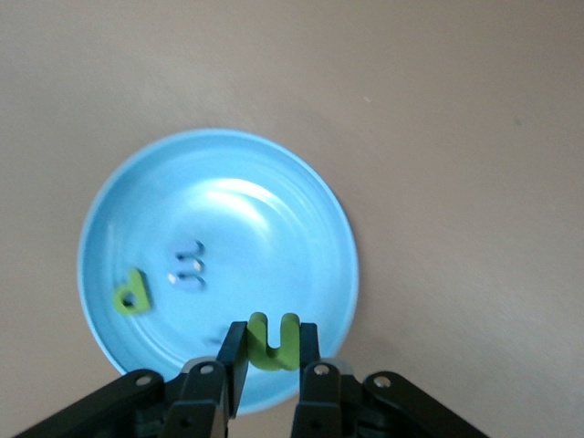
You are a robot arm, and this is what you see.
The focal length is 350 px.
In camera coordinates, the point at (130,397) has a depth of 10.2 cm.
The distance between the lens and the point at (447,112) is 26.0 cm.
The vector from the point at (54,363) to the point at (447,112) has a length of 36.5 cm.
Looking through the camera, the point at (349,343) is about 26.7 cm away.
Measured from the camera, the point at (564,40) is 25.4 cm away.
The distance separating the point at (349,343) and the point at (130,397) is roughly 19.2 cm.
